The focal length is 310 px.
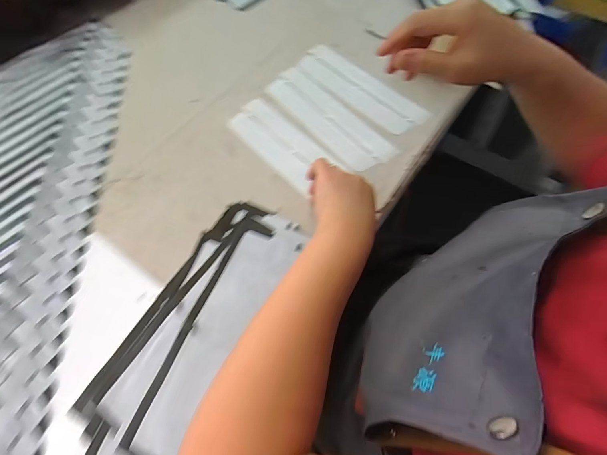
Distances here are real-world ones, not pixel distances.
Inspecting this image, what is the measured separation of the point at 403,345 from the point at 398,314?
0.102ft

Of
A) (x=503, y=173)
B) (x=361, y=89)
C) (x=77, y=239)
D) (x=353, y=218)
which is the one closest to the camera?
(x=353, y=218)

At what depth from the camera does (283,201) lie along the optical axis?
1.284 feet

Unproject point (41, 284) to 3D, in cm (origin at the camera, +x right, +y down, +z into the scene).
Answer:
(-29.3, 6.4, 34.8)

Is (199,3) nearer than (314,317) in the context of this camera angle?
No

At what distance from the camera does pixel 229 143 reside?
1.427 feet

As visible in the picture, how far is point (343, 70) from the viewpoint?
497 mm

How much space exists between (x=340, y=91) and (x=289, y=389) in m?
0.431

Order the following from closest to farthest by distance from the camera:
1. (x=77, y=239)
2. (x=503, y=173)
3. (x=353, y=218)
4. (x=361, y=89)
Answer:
(x=353, y=218) < (x=77, y=239) < (x=361, y=89) < (x=503, y=173)

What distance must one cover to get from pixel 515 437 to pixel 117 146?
1.693ft

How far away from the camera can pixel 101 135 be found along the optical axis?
1.452 ft

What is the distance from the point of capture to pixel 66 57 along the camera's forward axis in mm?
494

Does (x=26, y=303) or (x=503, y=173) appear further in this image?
(x=503, y=173)

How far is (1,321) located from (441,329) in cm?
43.1

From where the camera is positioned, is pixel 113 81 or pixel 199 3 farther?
pixel 199 3

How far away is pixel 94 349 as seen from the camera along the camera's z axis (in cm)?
32.3

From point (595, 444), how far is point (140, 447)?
0.325 metres

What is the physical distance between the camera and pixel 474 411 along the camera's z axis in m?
0.172

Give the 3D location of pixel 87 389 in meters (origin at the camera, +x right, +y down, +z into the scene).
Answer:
(-0.214, 0.160, 0.307)

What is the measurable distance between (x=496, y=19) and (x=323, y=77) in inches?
11.28

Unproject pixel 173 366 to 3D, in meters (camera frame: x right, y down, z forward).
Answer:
(-0.127, 0.136, 0.303)

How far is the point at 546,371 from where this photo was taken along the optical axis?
6.78 inches

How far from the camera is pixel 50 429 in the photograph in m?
0.290
